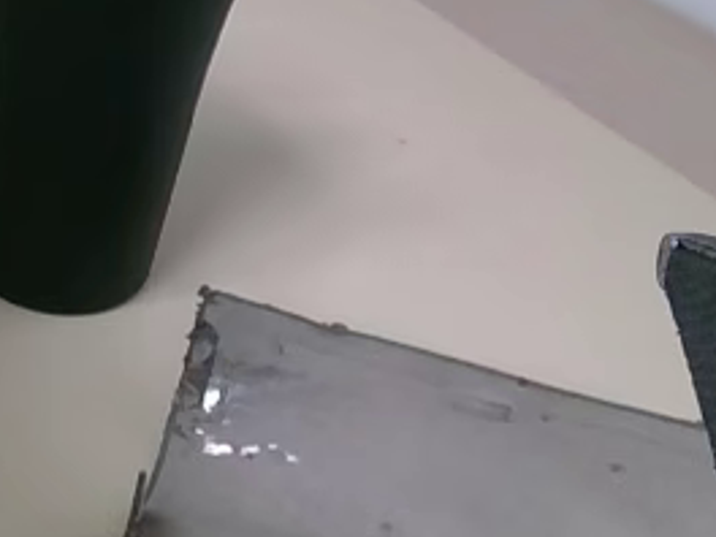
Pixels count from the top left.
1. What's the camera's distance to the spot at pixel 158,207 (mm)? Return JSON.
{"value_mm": 309}
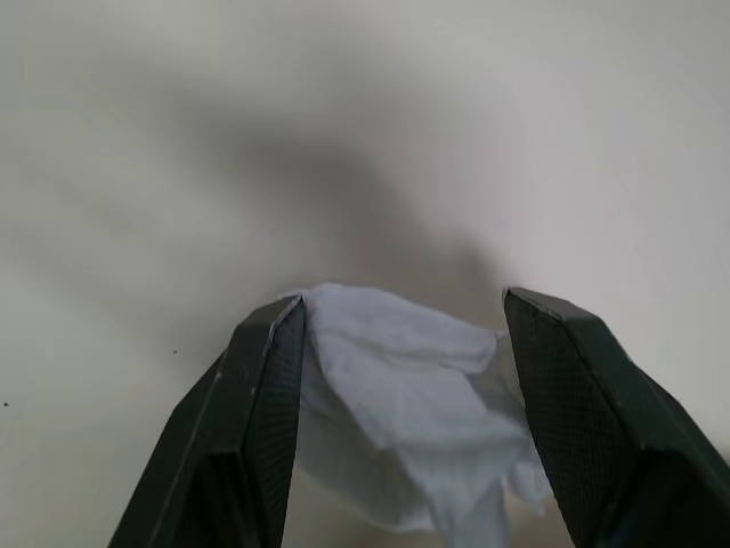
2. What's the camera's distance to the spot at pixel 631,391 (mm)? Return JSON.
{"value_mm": 62}
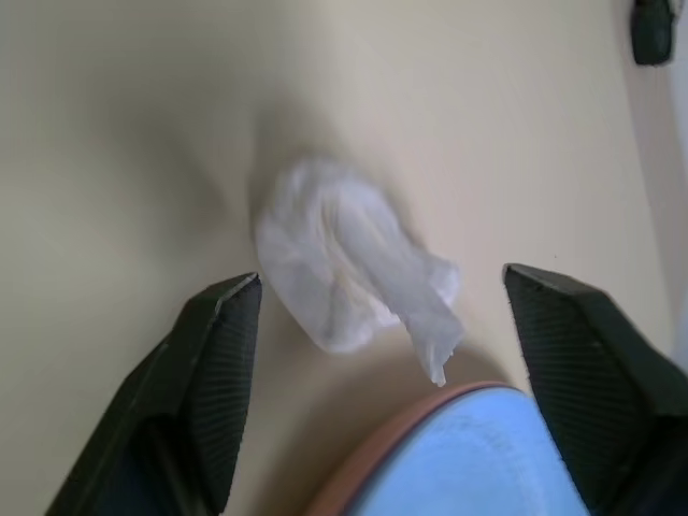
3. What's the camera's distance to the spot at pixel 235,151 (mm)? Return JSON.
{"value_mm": 123}
